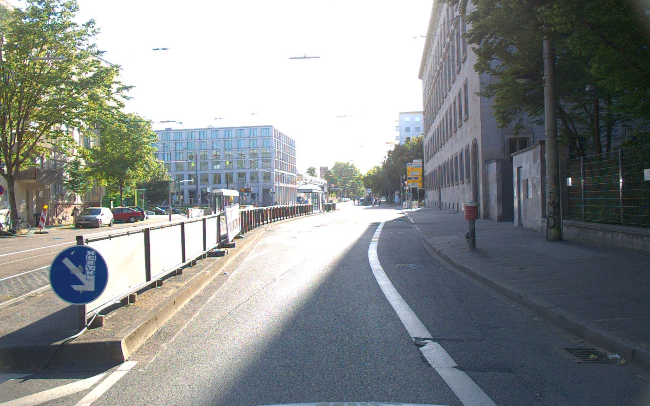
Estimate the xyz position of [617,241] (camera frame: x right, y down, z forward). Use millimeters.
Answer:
(7138, 983, 13576)

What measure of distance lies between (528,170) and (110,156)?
44714 millimetres

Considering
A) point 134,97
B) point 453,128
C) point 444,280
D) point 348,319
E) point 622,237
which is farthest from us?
point 453,128

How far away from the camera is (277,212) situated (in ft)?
126

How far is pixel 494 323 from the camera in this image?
277 inches

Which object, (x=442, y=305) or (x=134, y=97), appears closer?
(x=442, y=305)

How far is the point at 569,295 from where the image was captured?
7.86m

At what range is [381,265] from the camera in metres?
12.7

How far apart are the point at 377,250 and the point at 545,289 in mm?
7965

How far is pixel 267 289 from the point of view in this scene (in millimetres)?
9454

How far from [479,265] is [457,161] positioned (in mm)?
32639

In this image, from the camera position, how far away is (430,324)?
6890mm

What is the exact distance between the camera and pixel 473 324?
693 cm

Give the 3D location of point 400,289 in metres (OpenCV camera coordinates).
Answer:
(1.20, 1.46, 9.35)

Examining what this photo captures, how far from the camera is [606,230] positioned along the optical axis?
46.7ft

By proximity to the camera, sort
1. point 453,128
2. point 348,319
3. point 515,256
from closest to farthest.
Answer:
point 348,319
point 515,256
point 453,128

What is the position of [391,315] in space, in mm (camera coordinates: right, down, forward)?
(826, 1483, 7323)

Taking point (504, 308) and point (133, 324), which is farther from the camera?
point (504, 308)

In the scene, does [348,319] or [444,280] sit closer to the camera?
[348,319]

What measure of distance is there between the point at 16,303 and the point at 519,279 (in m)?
8.16

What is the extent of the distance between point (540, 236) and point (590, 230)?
1.85 meters

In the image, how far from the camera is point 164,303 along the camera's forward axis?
7103 millimetres

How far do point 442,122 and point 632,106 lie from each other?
43.7 meters
